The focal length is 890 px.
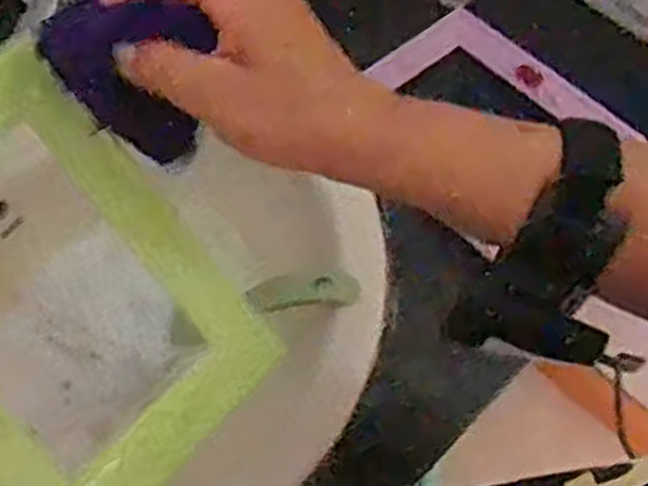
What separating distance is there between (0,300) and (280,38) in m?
0.46

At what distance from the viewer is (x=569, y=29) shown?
0.81 metres

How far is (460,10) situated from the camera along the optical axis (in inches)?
31.10

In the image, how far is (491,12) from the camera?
800 millimetres

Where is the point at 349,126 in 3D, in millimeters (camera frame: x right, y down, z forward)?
(10, -47, 364)

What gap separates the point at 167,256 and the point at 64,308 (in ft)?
1.18

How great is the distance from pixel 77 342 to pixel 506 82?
418 mm

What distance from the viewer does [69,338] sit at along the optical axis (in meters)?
0.74

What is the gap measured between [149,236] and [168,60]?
0.354 feet

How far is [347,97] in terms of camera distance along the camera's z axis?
36.8 cm

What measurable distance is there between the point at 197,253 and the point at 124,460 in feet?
0.35

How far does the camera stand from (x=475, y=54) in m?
0.77

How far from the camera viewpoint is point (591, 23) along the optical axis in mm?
802

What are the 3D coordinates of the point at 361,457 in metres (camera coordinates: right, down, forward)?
(0.025, 0.150, 0.627)

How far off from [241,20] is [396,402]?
0.35 m

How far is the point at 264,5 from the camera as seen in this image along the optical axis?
37.3 cm

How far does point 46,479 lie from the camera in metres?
0.39

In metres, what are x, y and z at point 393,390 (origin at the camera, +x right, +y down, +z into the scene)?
(0.049, 0.105, 0.643)
